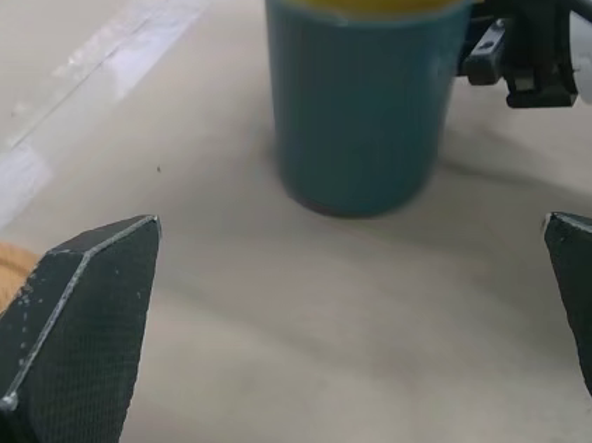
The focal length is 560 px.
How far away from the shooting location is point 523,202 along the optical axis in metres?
0.244

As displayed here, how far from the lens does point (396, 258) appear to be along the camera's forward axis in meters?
0.227

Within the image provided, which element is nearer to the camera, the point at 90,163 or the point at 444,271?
the point at 444,271

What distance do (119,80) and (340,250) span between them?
0.603 ft

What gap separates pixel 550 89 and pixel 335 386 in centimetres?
14.8

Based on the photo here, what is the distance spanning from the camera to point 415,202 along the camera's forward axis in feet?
0.809

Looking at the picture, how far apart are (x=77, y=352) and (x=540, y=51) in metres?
0.209

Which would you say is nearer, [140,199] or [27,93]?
[140,199]

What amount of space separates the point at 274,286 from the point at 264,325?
1.8 cm

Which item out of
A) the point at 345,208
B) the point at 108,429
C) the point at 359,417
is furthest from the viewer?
the point at 345,208

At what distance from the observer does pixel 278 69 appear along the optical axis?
215mm

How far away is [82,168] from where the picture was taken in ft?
0.913

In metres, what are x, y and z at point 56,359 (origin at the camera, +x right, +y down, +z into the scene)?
(-0.027, 0.016, 0.064)

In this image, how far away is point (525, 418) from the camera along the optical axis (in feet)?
0.601

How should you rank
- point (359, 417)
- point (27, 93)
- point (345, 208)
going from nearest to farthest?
point (359, 417), point (345, 208), point (27, 93)

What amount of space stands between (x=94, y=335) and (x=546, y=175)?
233 mm

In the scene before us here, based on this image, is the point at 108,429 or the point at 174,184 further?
the point at 174,184

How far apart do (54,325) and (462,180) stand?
0.715 feet

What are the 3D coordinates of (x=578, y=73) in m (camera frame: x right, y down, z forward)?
(0.109, -0.057, 0.209)

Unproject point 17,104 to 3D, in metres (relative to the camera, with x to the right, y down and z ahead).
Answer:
(-0.161, -0.068, 0.318)

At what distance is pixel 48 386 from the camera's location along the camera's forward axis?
0.062 m

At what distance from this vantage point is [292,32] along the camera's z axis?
0.635 ft

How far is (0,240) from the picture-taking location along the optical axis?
24.7 cm
